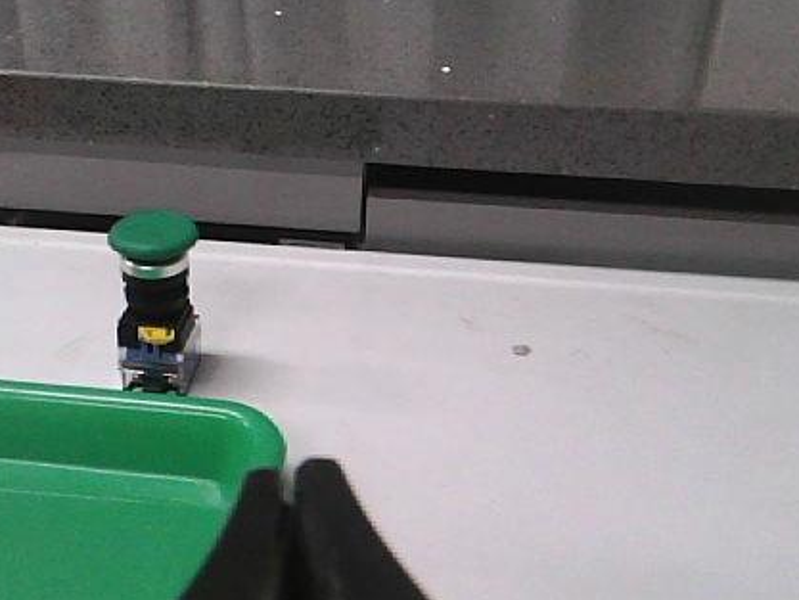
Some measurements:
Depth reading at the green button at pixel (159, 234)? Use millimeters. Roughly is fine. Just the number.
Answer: 399
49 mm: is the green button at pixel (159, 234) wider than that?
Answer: No.
